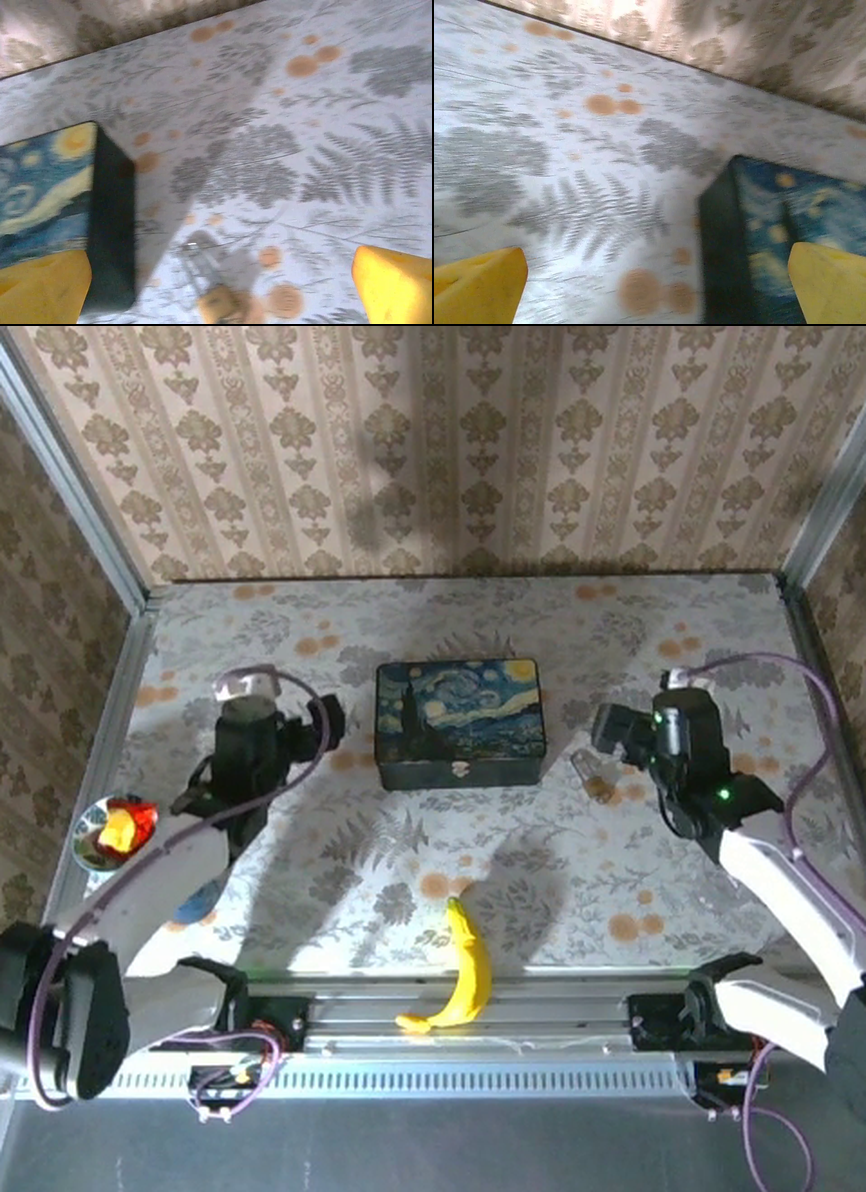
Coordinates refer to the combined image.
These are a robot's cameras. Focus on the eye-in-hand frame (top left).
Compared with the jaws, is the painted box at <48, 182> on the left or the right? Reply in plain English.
Relative to the end effector, the painted box at <48, 182> falls on the left.
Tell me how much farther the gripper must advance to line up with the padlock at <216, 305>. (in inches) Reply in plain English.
Measured along the approach axis, the fingertips are short of the padlock at <216, 305> by 3.4 inches.
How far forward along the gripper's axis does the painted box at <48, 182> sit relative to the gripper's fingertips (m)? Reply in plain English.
The fingertips would draw level with the painted box at <48, 182> after a forward move of 0.144 metres.
